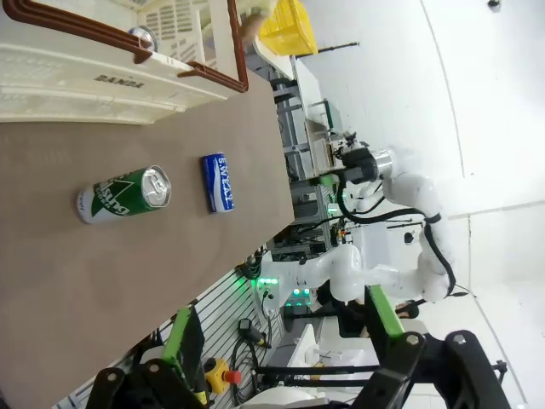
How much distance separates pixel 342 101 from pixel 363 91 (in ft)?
1.165

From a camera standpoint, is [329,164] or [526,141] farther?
[526,141]

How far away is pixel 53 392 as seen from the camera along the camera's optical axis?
264 mm

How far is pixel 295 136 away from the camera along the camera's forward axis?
13.918ft

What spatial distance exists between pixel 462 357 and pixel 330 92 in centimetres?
480.9

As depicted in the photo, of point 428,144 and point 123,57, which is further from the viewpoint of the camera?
point 428,144

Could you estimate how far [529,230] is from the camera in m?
3.840

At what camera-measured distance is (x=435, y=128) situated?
409.1 centimetres

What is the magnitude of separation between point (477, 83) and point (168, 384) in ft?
17.042

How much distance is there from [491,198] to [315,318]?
327.1 cm

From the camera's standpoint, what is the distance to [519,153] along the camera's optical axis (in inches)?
145.86

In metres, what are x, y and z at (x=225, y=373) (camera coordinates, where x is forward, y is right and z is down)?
(0.769, -0.135, 0.455)

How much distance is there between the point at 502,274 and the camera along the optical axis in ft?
13.483

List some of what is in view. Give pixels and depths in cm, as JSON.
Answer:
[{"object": "green can", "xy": [123, 194], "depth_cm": 32.6}, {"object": "blue can", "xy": [219, 182], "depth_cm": 66.7}, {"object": "Shopping basket", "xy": [103, 81], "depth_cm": 26.7}]

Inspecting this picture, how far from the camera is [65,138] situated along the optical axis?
1.152 ft

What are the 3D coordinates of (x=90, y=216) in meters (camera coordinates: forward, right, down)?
(0.360, -0.242, 0.010)

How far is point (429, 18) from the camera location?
12.161 ft
